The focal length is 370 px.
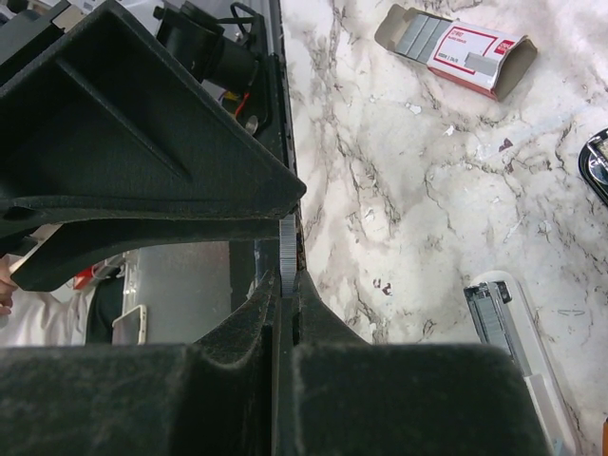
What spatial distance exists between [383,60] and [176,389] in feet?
1.216

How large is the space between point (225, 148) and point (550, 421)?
206 mm

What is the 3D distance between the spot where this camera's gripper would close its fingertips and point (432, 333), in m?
0.161

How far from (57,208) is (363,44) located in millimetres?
350

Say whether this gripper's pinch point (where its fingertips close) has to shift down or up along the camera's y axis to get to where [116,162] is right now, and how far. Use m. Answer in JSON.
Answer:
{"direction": "up", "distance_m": 0.040}

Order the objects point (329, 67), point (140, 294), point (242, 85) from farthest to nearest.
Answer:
1. point (140, 294)
2. point (242, 85)
3. point (329, 67)

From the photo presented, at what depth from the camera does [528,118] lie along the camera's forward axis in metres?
0.241

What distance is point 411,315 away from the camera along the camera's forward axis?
28.1 cm

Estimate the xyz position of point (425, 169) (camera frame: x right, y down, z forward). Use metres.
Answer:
(0.093, -0.048, 0.294)

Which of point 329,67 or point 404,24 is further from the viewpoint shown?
point 329,67

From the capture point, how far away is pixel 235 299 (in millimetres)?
469

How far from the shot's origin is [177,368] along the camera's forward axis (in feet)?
0.109

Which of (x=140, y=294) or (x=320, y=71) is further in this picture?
(x=140, y=294)

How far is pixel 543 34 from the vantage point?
0.794 feet

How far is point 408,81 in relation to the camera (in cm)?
32.2

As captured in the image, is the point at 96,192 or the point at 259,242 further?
the point at 259,242

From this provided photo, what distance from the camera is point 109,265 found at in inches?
37.00

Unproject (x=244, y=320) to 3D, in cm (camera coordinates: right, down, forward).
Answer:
(-1.6, 2.2, 9.3)

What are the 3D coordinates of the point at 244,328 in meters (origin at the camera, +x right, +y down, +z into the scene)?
(-0.015, 0.023, 0.088)

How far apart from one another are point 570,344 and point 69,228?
0.850 ft

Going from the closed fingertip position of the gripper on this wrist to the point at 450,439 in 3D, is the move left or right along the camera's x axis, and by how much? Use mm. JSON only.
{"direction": "right", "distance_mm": 17}

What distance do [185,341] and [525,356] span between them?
18.62 inches

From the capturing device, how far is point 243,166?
0.116 meters

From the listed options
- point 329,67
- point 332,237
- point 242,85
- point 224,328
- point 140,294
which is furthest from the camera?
point 140,294

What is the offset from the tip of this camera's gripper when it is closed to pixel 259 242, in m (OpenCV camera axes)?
(-0.051, -0.005, 0.303)

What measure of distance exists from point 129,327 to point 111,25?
0.728m

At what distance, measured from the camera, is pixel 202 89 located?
11.6 centimetres
